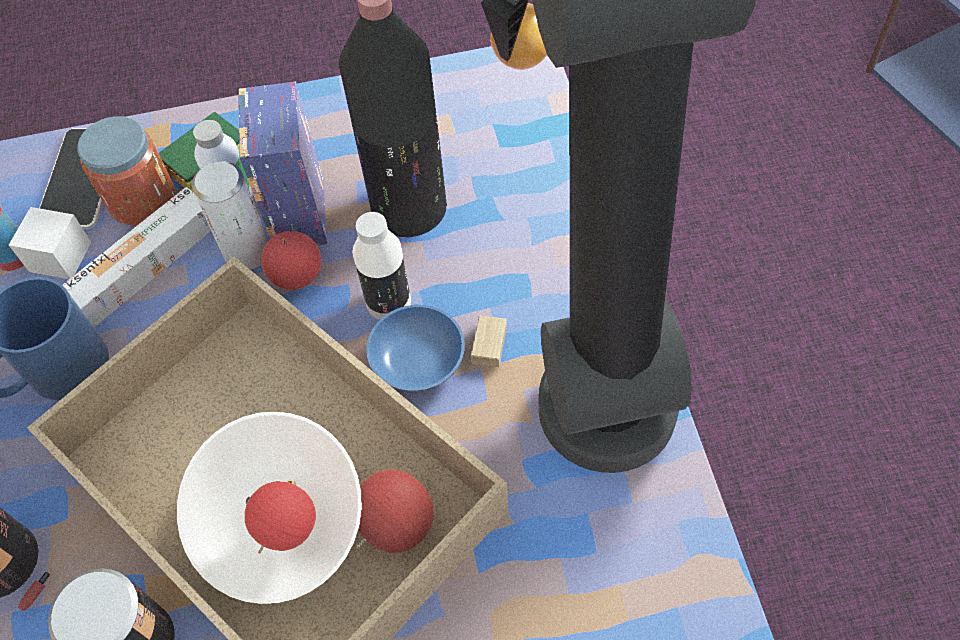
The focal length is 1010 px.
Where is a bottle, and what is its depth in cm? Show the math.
Location: (394, 119)
Opposite edges: (351, 122), (435, 112)
Span in pixels = √((435 - 351)² + (122 - 112)²) = 85 px
True span ≈ 8.4 cm
Depth = focal length · true span / span in pixels = 1010 · 8.4 / 85 = 99.8 cm
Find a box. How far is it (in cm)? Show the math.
Location: (138, 257)
Opposite edges: (125, 236), (156, 275)
Span in pixels = √((156 - 125)² + (275 - 236)²) = 50 px
True span ≈ 5.4 cm
Depth = focal length · true span / span in pixels = 1010 · 5.4 / 50 = 109.1 cm
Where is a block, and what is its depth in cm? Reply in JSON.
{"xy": [488, 341], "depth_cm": 105.3}
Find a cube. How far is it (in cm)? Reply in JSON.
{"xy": [50, 243], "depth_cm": 109.9}
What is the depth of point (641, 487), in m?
0.983
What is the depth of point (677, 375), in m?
0.899
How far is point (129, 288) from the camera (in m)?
1.112
